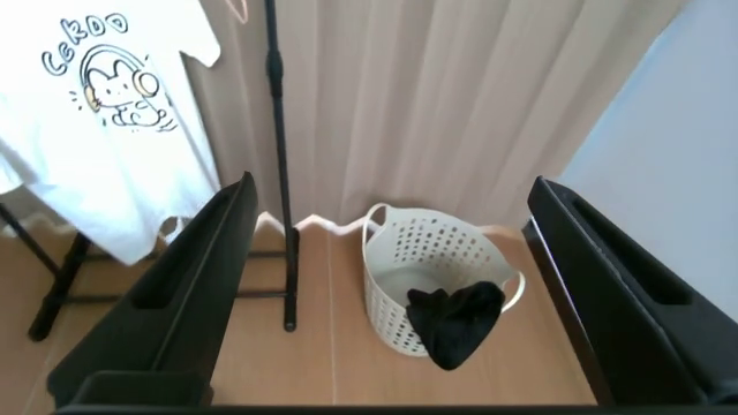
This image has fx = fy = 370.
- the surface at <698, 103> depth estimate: 90.2cm
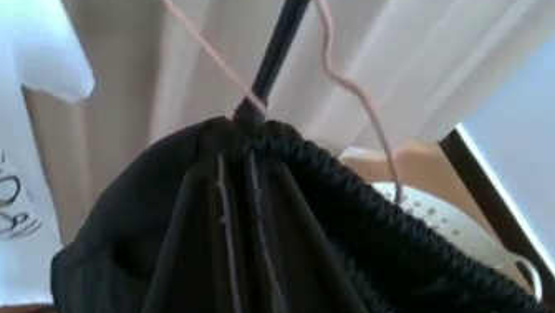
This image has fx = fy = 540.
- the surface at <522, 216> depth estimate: 158.8cm
